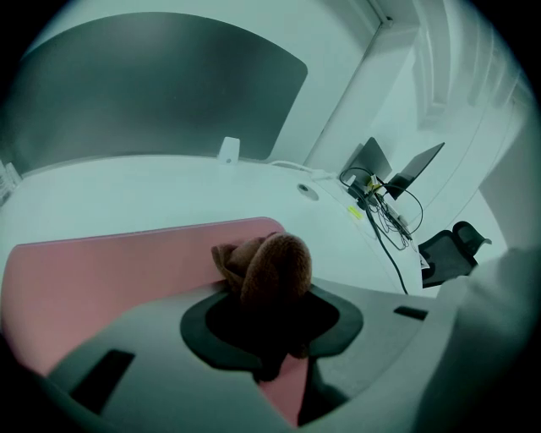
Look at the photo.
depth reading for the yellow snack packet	Not in the image.
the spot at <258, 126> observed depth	9.2 inches.
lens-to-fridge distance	Not found.
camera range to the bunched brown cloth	2.8 inches.
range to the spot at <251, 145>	10.3 inches.
